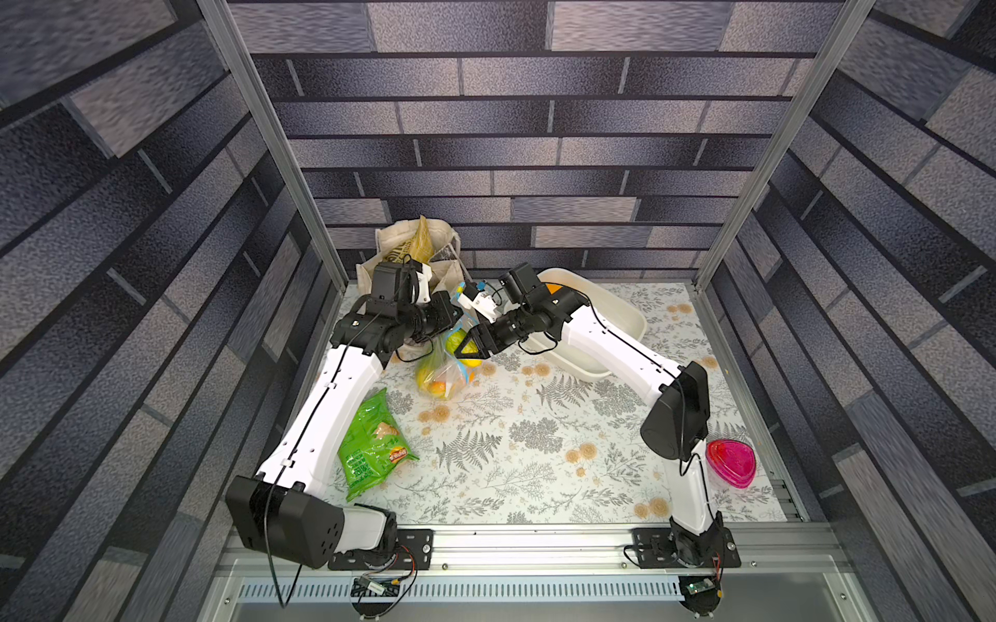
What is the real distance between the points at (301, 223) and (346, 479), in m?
0.697
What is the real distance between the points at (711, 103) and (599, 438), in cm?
82.1
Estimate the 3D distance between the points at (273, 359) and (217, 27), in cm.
68.4
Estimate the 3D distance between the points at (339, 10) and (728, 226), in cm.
108.1
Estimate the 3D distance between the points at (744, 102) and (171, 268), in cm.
119.7
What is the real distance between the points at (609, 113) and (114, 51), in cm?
87.5
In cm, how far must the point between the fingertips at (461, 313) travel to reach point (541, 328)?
20.5
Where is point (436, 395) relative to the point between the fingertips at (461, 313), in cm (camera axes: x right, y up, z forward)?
-6.7, -18.5, 7.7
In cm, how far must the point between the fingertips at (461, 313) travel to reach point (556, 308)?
23.0
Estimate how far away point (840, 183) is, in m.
0.750
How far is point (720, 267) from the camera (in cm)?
118.2
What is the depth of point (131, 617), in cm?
56.5
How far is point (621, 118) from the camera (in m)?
0.889
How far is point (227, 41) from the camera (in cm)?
73.0
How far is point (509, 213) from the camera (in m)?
1.089
